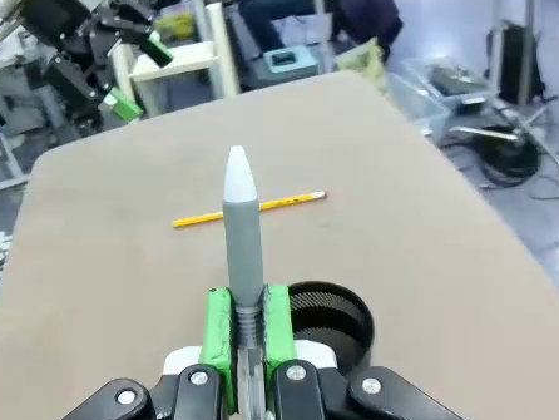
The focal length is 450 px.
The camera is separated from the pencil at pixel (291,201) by 52.7 cm.
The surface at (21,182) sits 222.7 cm from the camera.
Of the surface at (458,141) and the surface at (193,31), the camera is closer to the surface at (458,141).
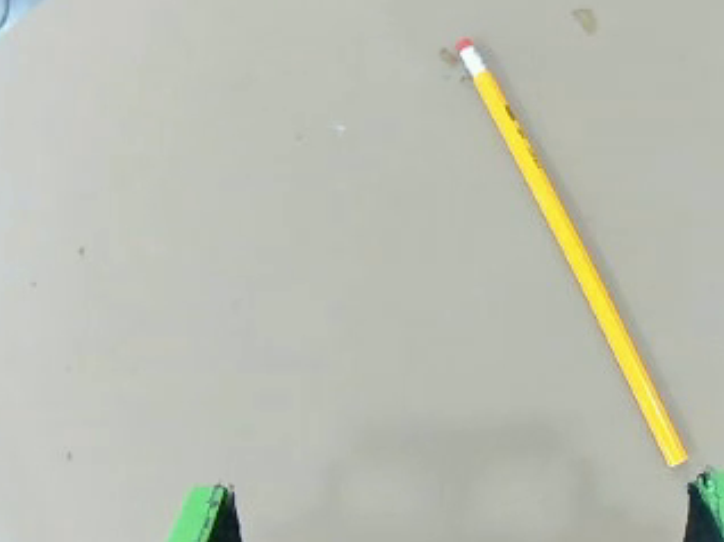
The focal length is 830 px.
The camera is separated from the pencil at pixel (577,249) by 30.0 cm.
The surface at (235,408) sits 34.0 cm from the camera.
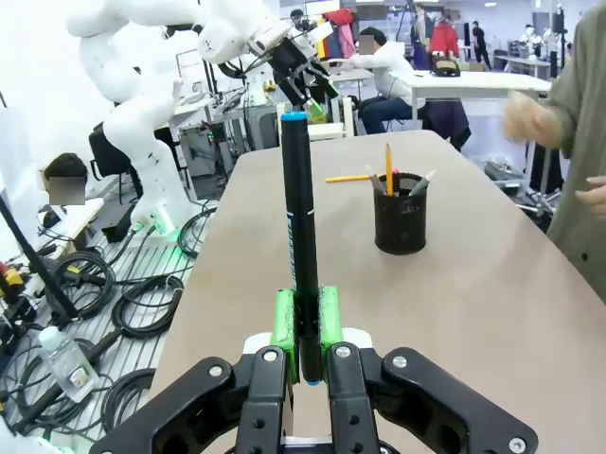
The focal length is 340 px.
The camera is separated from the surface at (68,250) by 85.8 cm.
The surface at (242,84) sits 279.5 cm from the camera.
